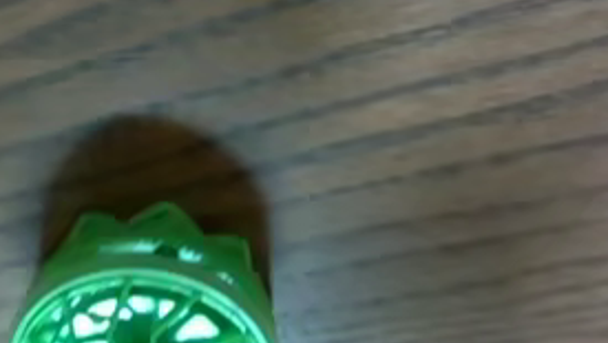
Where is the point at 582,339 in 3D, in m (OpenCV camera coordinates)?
(0.058, 0.036, 0.167)

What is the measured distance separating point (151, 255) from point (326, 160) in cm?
3.9

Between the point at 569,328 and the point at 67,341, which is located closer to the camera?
the point at 67,341

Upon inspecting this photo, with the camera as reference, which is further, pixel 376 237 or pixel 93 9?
pixel 376 237

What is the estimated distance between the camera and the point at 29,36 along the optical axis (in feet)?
0.407

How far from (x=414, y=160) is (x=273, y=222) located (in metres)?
0.030

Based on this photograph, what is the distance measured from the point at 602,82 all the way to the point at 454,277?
0.153ft

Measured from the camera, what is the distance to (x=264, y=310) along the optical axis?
0.133 m

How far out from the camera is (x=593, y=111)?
0.144 metres

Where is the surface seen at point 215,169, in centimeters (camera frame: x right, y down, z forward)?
(-1.8, 0.0, 14.0)

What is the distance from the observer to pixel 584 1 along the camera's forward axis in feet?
0.441

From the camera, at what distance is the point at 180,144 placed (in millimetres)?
137

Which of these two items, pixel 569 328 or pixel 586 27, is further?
pixel 569 328

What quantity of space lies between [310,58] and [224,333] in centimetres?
5.2

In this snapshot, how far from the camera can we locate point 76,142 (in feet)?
0.440

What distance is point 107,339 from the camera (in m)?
0.125

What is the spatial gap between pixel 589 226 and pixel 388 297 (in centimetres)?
4.1

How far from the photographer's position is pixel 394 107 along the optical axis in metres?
0.139

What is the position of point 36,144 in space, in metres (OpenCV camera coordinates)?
(-0.052, -0.005, 0.133)

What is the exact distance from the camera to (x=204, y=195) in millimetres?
142

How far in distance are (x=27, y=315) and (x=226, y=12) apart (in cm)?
6.5
